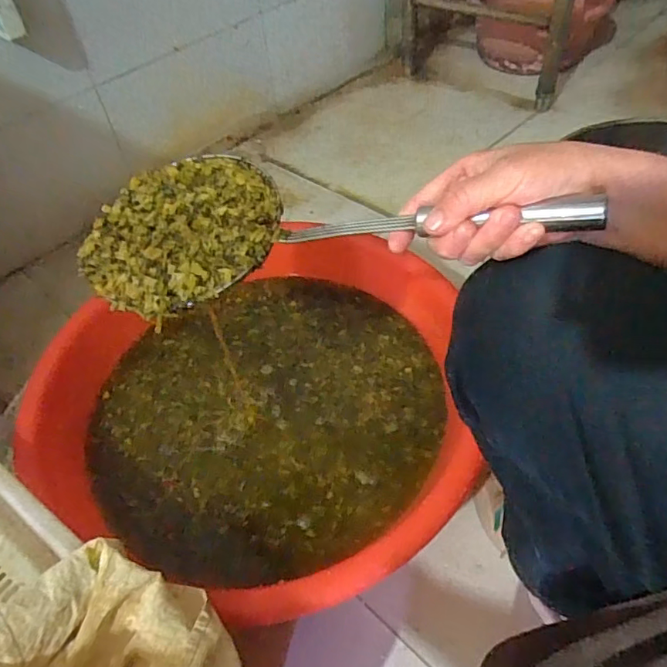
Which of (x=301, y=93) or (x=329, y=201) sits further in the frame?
(x=301, y=93)

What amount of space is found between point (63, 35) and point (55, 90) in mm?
95

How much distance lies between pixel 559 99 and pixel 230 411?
1184 millimetres

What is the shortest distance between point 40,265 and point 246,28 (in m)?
0.69

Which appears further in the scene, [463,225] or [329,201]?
[329,201]

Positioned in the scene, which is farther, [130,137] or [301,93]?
[301,93]

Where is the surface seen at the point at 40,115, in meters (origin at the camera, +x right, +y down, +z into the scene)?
(-0.554, -0.412, 1.012)

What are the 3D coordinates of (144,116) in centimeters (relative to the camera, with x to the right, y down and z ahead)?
(-41.0, -47.1, 116.4)

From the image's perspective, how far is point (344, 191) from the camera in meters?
1.17

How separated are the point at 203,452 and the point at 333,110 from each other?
3.392ft

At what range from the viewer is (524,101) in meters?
1.35

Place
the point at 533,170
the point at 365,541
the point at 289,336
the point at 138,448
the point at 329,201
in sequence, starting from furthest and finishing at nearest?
the point at 329,201 > the point at 289,336 > the point at 138,448 > the point at 365,541 > the point at 533,170

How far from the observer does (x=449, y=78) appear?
1471mm

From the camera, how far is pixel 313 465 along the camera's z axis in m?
0.65

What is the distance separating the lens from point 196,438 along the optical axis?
0.69 metres

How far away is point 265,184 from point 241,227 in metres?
0.05

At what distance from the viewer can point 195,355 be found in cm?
77.2

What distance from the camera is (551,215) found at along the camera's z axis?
325 mm

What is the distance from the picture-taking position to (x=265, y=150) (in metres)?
1.31

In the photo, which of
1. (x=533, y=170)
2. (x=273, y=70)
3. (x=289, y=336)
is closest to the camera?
(x=533, y=170)

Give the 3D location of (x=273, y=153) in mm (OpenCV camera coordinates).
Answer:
(-146, -440, 1307)

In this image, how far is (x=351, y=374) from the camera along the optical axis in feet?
2.40

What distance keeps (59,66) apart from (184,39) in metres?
0.27
